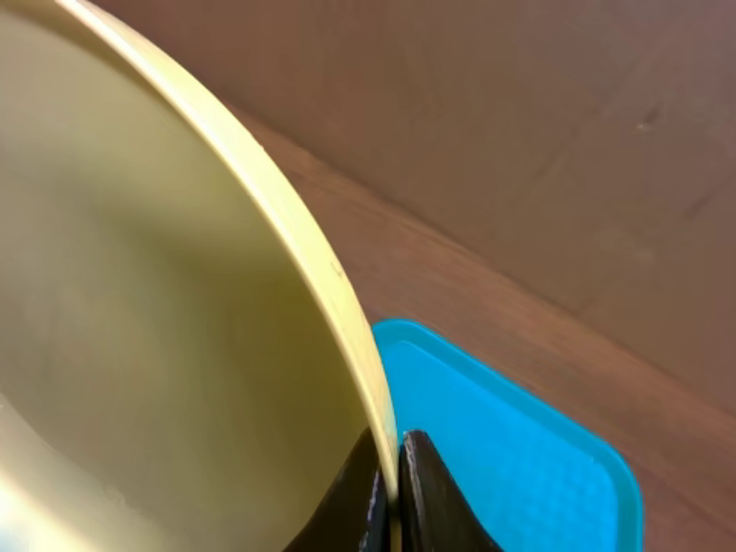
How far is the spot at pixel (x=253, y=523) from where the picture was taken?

Its depth is about 13.2 centimeters.

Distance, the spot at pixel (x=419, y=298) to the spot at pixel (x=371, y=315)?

Somewhere around 6.3 centimeters.

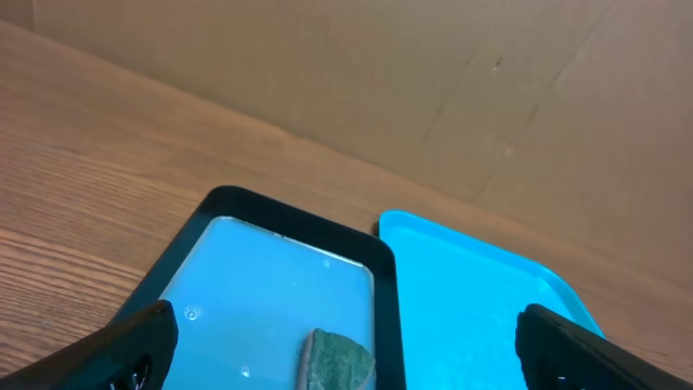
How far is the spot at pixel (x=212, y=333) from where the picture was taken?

Its depth is about 24.8 centimeters.

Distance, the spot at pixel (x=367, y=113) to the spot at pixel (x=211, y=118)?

Somewhere around 24.6 centimeters.

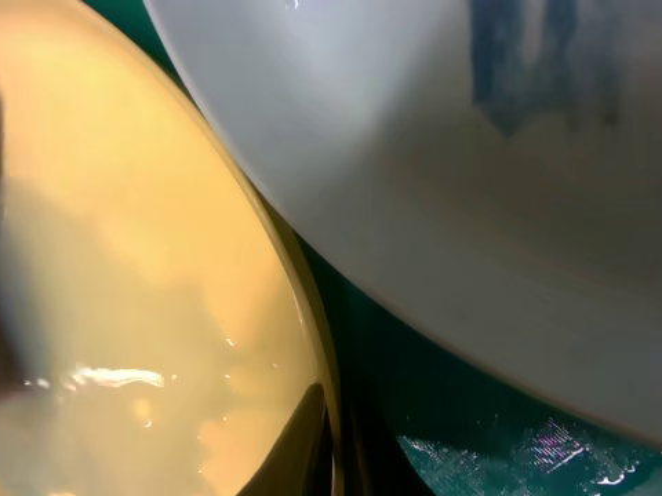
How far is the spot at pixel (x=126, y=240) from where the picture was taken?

Its depth is about 10.8 centimeters.

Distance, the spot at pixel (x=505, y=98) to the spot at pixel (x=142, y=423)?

Somewhere around 11.7 centimeters.

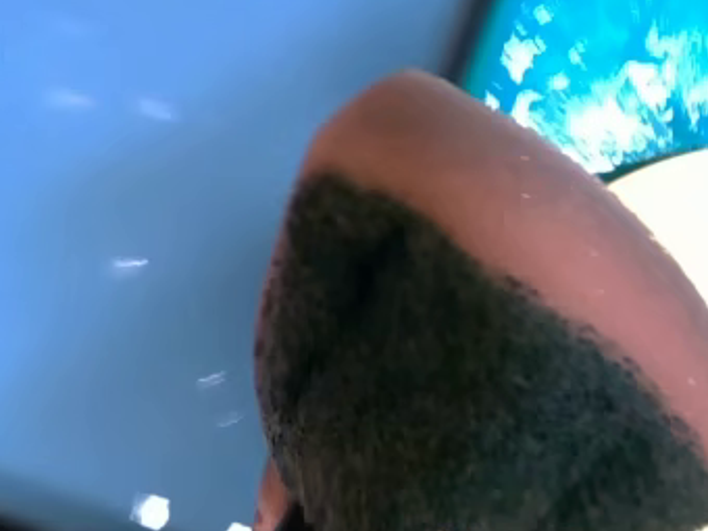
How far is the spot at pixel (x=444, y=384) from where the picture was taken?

Its depth is about 7.7 centimeters.

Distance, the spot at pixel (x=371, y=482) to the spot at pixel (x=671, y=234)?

Somewhere around 18.5 centimeters.

